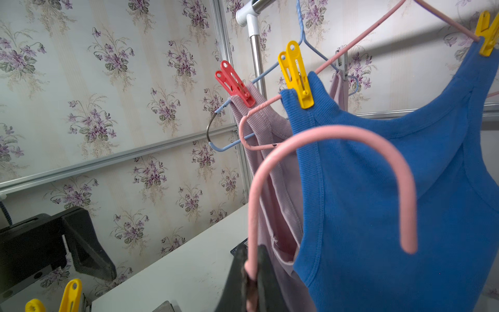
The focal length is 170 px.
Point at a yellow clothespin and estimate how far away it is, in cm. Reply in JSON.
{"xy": [290, 56], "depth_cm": 16.1}
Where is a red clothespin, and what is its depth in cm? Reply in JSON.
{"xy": [226, 76], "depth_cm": 20.4}
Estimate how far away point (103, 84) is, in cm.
57.6
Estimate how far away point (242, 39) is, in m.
0.767
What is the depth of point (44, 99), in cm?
49.5
